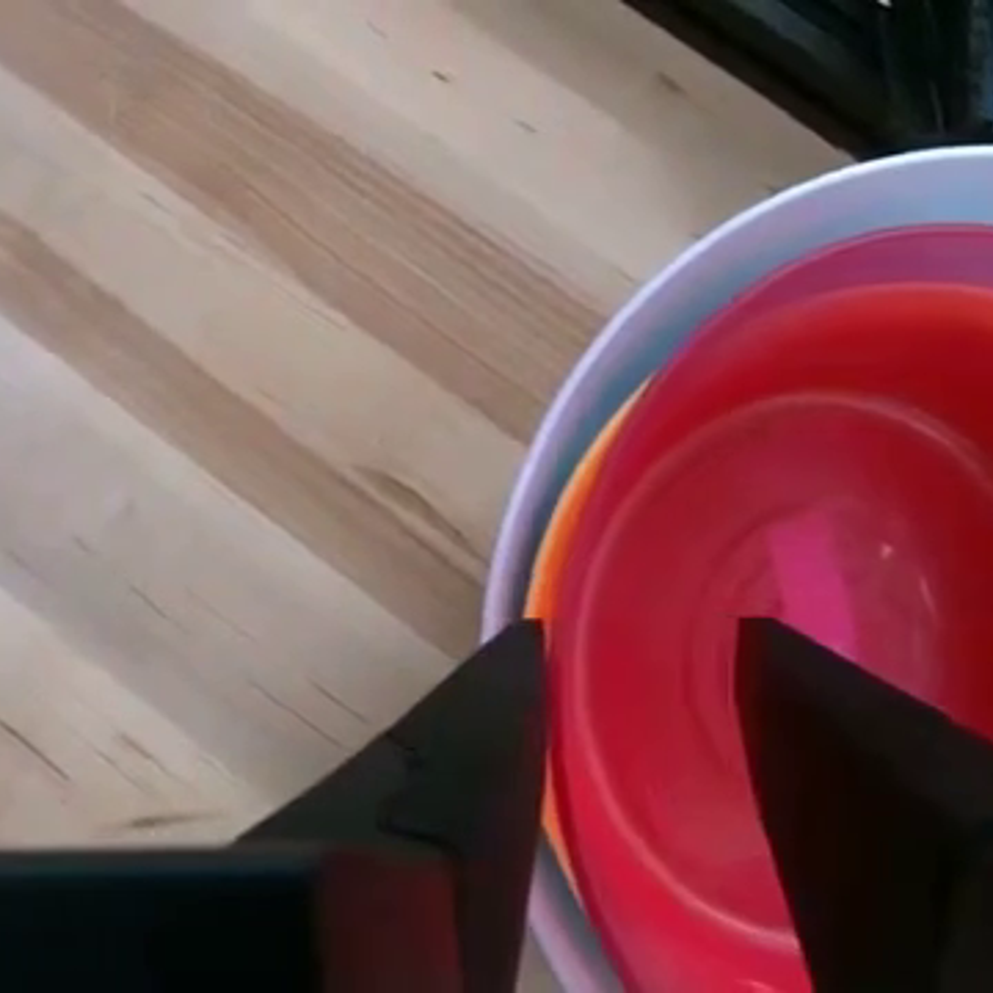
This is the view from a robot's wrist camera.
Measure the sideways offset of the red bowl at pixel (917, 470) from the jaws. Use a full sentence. The left/right displacement of the red bowl at pixel (917, 470) relative to the tool tip is 51 mm to the right.
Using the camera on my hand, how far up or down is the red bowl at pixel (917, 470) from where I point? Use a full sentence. In the gripper's frame, the red bowl at pixel (917, 470) sits relative to its pointing line, up or down, at 5 mm up.
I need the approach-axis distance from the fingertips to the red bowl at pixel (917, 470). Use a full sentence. Projected onto the approach axis, the distance from the fingertips to the red bowl at pixel (917, 470) comes to 55 mm.
